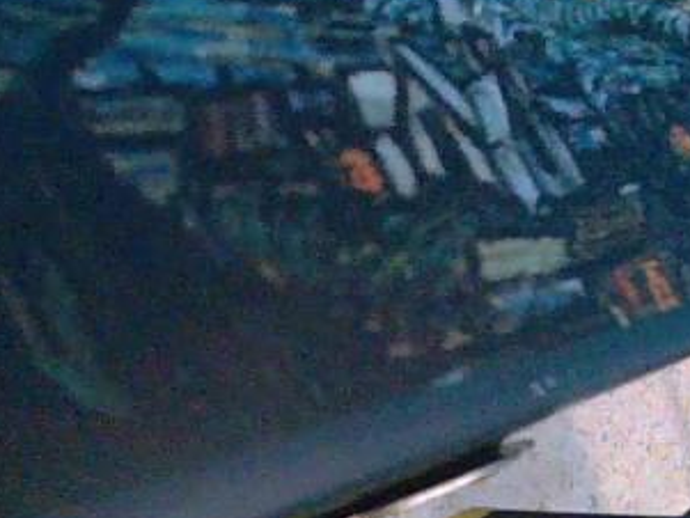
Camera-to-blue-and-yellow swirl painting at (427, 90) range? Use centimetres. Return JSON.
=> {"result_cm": 7.3}
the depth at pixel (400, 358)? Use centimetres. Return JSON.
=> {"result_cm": 6.2}
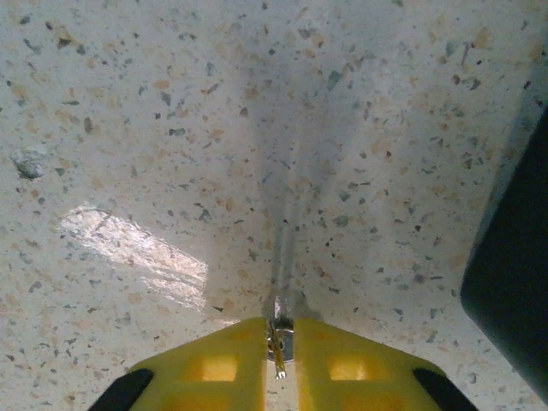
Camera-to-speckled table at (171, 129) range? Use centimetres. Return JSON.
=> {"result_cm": 8.3}
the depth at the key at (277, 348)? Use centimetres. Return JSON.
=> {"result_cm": 10.1}
